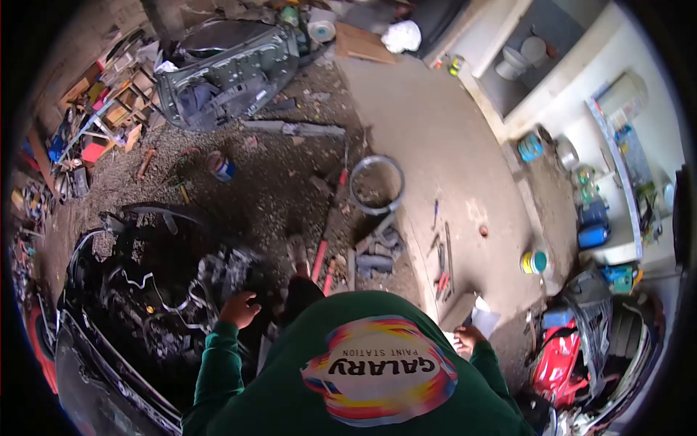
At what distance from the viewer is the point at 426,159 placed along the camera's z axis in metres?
1.553

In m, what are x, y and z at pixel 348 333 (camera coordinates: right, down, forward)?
(-0.003, 0.151, 0.273)

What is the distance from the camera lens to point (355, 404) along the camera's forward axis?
0.161 meters

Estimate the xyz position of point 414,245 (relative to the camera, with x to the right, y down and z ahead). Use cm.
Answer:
(41.7, 16.2, 141.4)

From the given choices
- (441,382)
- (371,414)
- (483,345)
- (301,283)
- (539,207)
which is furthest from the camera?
(539,207)

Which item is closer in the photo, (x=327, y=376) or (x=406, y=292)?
(x=327, y=376)

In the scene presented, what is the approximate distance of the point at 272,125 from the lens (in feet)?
5.369

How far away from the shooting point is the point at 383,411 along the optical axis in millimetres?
153

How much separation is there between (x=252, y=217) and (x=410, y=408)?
1.492m

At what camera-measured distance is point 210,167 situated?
1.301m

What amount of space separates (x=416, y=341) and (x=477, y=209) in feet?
5.129

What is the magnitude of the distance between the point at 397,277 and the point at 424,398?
1294 millimetres

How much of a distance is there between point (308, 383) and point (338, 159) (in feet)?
5.042

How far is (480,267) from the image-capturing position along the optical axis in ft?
4.625

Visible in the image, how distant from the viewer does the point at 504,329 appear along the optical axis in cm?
136.0

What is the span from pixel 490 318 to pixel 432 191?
3.209 feet

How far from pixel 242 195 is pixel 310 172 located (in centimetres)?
53.0

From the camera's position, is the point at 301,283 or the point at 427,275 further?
the point at 427,275

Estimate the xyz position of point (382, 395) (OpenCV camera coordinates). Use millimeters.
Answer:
(32, 175, 172)

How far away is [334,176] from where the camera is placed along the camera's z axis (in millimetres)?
1547

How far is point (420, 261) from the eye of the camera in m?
1.390

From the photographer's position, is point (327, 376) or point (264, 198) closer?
point (327, 376)

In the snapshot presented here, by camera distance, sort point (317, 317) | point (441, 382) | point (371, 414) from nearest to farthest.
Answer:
point (371, 414), point (441, 382), point (317, 317)
